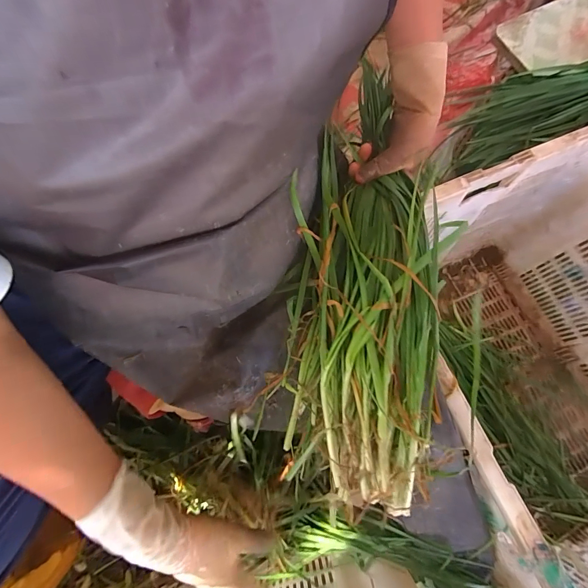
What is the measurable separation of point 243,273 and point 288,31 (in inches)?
7.67

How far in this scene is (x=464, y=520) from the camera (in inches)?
17.43

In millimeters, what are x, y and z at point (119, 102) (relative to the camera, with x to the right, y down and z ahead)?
(-90, -98, 177)

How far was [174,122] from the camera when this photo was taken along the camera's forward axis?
0.196m

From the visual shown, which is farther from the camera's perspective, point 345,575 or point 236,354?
point 345,575

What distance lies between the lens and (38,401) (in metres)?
0.284

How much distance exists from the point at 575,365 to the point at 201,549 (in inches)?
33.37

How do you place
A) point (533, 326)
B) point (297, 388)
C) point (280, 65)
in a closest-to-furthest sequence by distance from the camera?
point (280, 65)
point (297, 388)
point (533, 326)

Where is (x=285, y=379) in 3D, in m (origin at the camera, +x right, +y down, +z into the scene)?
(-0.010, 0.093, 0.373)

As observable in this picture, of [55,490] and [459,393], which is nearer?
[55,490]

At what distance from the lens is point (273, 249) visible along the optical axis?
1.187 ft

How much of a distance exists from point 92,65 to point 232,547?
15.58 inches

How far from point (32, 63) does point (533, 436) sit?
0.896 m

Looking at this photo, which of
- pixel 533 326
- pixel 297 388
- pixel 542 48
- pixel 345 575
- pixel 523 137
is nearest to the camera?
pixel 297 388

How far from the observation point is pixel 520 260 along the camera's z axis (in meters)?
0.792

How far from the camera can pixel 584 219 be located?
62.1 cm

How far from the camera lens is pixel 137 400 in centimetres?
47.0

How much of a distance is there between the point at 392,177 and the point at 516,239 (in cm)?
53.0

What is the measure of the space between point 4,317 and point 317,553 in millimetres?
557

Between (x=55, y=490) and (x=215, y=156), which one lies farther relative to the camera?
(x=55, y=490)

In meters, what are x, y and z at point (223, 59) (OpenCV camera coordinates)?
(-0.039, -0.130, 0.191)

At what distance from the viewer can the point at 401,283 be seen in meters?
0.349

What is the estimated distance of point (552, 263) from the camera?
0.727 metres
